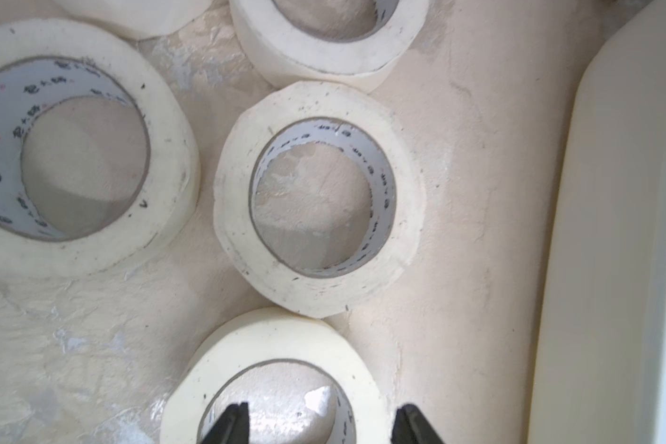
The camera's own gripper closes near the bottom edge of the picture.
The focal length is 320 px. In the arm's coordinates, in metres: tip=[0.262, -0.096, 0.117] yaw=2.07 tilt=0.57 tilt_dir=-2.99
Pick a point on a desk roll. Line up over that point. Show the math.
Desk roll: at (278, 339)
Where the gripper would land: (297, 355)
Offset right in the picture ~ -0.010 m
Offset up in the picture ~ 0.008 m
Picture right, in the arm's axes = (cos(yaw), sin(yaw)) = (cos(2.07), sin(2.07)) = (-0.479, 0.878)
Picture up, in the arm's axes = (-sin(yaw), cos(yaw)) = (-0.878, -0.479)
Move = offset right * picture right + offset up * picture up = -0.010 * (-0.479, 0.878) + 0.008 * (-0.878, -0.479) = (-0.002, -0.013) m
Goal = tip + move = (0.262, -0.096) + (-0.002, -0.013) = (0.260, -0.109) m
Distance to move = sqrt((-0.002)**2 + (-0.013)**2) = 0.013 m
Already lined up (within 0.02 m)? 0.013 < 0.02, so yes
